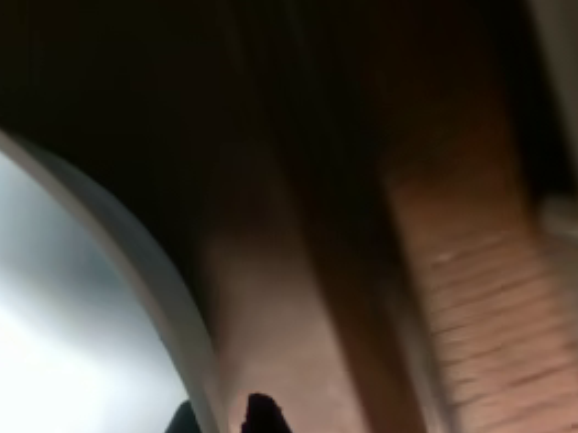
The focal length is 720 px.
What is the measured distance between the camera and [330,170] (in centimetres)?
13.0

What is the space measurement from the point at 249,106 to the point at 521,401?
74 millimetres

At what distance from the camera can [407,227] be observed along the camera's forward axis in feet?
0.432

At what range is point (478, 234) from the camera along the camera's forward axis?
5.18 inches

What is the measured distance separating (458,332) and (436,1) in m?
0.059

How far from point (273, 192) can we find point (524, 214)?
0.044m

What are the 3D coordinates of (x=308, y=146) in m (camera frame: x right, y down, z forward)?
(0.003, -0.013, 0.129)

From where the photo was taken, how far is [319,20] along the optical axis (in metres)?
0.125

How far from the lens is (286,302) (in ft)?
0.441

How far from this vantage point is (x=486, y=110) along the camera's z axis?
128 mm

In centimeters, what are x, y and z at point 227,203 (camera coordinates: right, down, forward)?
(-1.2, -0.2, 13.1)

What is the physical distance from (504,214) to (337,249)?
0.030m

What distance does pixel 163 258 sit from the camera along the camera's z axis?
13.0cm

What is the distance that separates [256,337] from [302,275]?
1.5 centimetres

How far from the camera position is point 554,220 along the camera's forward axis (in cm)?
13.0

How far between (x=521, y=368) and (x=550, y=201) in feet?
0.102

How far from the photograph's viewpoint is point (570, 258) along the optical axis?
5.17 inches

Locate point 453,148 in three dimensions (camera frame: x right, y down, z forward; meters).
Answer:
(0.029, -0.012, 0.129)
